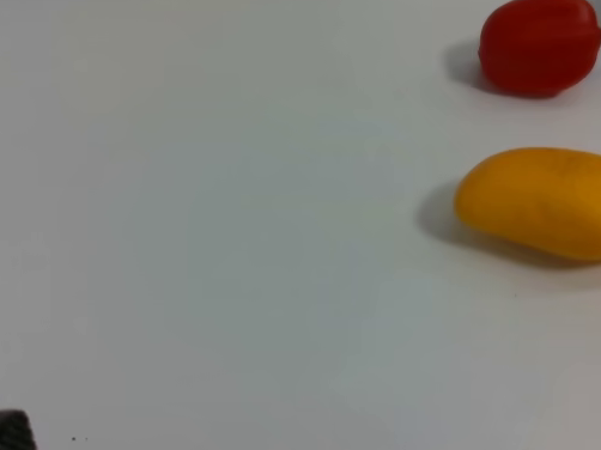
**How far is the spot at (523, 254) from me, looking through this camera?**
433 millimetres or so.

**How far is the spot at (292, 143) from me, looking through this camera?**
510 millimetres or so.

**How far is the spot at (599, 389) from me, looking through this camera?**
374 millimetres or so.

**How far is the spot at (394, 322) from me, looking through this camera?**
409 millimetres or so.

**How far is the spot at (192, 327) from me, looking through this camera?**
417 millimetres or so.

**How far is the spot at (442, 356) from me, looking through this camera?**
393 millimetres or so.

